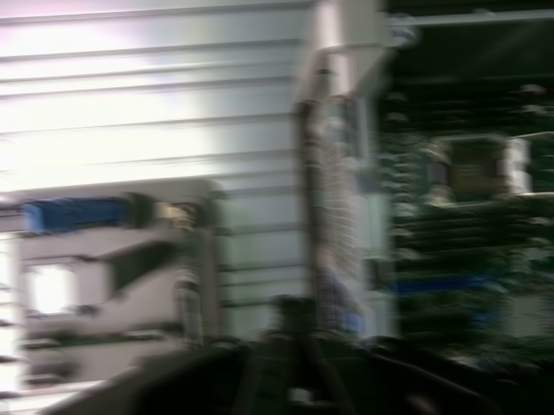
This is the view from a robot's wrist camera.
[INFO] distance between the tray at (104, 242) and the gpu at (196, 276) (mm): 128
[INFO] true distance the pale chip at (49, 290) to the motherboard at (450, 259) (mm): 416
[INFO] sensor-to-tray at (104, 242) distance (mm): 360
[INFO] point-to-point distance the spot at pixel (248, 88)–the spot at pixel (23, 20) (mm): 249
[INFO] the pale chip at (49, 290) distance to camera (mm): 344
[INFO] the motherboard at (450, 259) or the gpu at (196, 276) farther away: motherboard
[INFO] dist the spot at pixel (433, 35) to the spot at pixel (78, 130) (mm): 347
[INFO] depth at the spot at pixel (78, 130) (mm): 363
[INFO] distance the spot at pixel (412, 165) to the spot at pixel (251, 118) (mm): 177
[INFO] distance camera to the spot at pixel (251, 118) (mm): 365
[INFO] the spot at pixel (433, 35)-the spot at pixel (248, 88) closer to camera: spot at pixel (433, 35)
